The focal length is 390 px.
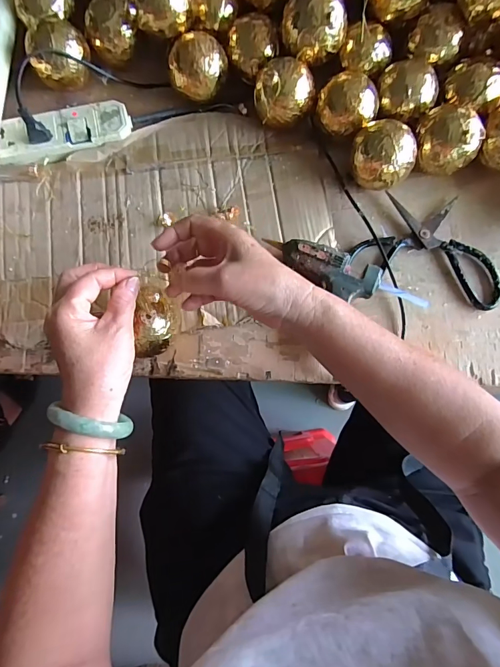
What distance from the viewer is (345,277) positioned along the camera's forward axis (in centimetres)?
43.0

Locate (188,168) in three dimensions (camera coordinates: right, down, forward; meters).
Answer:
(-0.077, -0.209, 0.499)

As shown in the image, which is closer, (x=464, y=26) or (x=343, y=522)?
(x=343, y=522)

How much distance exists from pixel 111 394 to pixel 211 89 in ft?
1.31

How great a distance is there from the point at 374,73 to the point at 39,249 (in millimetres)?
465

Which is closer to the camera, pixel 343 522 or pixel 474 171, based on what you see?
pixel 343 522

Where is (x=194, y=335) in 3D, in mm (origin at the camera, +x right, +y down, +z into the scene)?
(-63, 2, 447)

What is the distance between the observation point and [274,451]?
0.56 metres

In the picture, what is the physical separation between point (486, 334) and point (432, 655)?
0.34 metres

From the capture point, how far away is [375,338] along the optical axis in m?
0.31

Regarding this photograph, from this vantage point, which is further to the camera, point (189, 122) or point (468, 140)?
point (189, 122)

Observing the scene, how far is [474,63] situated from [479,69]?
0.036ft

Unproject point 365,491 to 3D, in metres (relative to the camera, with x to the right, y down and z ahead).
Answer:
(0.144, 0.198, 0.493)

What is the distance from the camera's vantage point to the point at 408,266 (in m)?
0.48

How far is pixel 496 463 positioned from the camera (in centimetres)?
29.1

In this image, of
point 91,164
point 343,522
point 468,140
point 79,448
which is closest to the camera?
point 79,448

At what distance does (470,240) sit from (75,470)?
19.65 inches

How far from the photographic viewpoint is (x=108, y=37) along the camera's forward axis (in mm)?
490

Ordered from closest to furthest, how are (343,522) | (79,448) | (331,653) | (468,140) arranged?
(331,653) < (79,448) < (343,522) < (468,140)

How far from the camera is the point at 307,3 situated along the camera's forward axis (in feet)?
1.43

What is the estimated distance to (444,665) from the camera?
0.689ft

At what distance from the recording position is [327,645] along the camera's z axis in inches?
9.39

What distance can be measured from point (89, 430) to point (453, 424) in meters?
0.27
